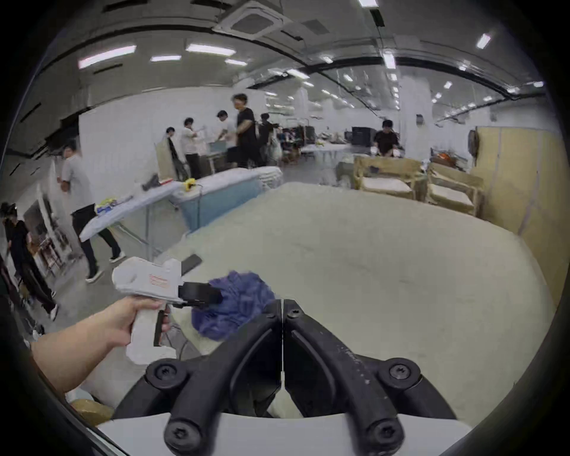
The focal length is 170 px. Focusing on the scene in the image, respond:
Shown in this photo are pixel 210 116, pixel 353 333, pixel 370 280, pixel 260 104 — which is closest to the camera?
pixel 353 333

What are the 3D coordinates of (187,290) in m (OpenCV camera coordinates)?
(-0.200, 0.128, 0.295)

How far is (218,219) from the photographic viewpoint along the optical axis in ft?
2.93

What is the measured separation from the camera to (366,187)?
124.7 cm

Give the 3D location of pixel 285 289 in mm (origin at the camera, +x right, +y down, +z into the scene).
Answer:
(0, 174, 460)

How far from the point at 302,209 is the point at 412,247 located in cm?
55.9

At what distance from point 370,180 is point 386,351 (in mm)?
1462

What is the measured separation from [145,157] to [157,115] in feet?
4.18

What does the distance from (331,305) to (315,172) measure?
3937 millimetres

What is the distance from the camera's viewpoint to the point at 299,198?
3.327 feet

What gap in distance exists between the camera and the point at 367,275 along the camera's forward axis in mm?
456

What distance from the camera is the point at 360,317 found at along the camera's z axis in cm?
34.6

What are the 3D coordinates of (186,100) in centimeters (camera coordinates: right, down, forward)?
(-291.9, -381.2, 347.2)

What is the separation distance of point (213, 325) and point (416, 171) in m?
1.48

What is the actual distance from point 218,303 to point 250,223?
505 millimetres

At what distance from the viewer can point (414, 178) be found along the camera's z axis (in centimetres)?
115.8

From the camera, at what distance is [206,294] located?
0.32 metres

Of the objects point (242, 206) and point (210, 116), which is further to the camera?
point (210, 116)

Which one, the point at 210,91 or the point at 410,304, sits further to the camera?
the point at 210,91

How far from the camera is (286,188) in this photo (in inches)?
47.78

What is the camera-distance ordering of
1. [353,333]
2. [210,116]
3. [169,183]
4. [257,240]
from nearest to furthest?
[353,333], [257,240], [169,183], [210,116]

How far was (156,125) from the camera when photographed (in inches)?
120.18

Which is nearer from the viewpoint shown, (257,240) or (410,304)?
(410,304)
